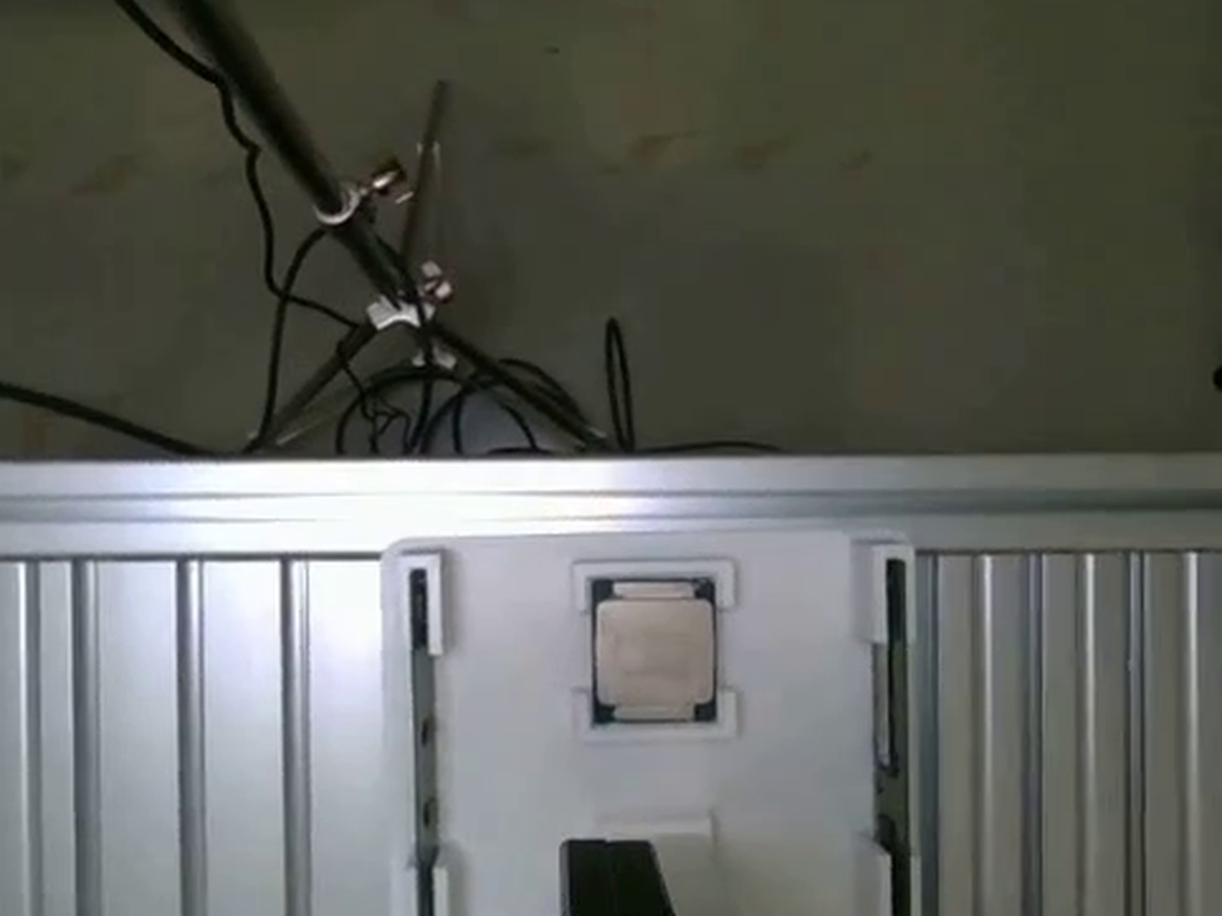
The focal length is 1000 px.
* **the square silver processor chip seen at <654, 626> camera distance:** 0.354 metres
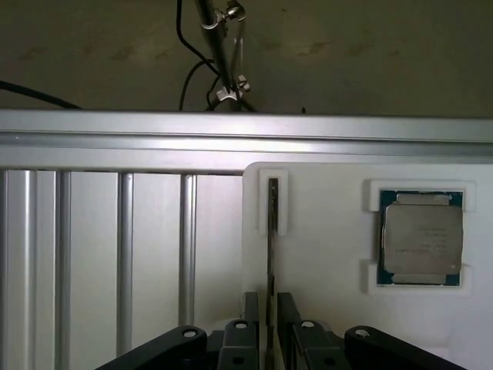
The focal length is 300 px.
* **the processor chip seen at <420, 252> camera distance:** 0.163 metres
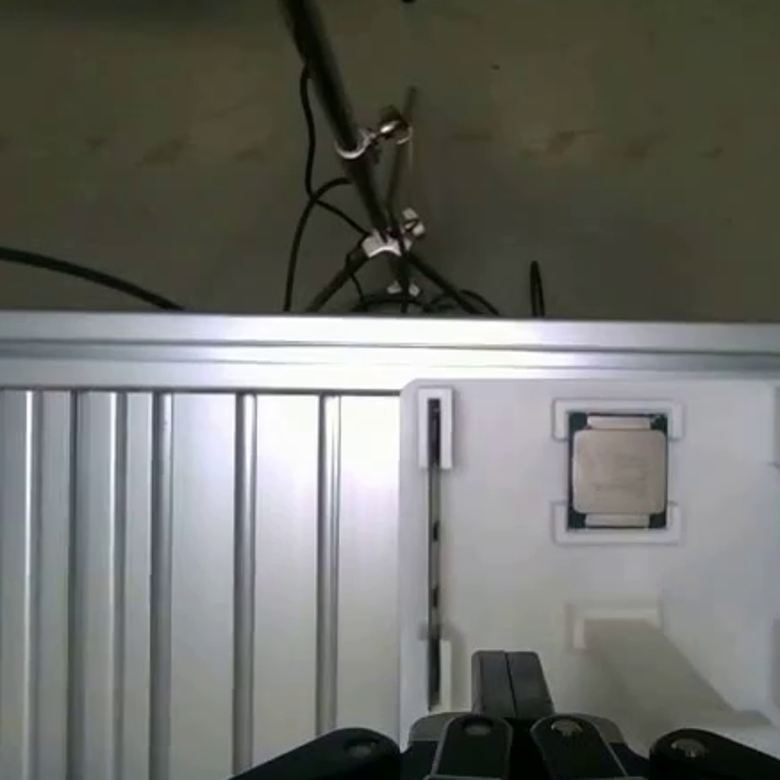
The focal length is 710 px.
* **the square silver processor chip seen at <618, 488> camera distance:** 0.312 metres
